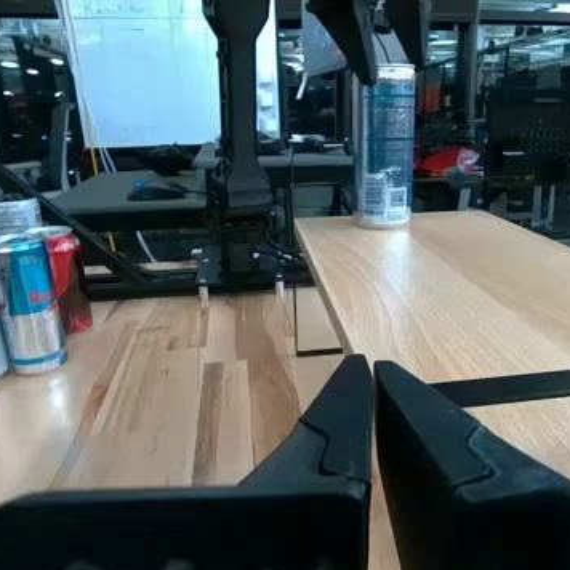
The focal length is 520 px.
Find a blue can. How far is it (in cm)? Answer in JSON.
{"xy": [15, 250], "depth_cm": 49.3}
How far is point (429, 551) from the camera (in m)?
0.07
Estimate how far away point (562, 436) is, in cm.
16.8
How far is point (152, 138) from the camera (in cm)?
305.7
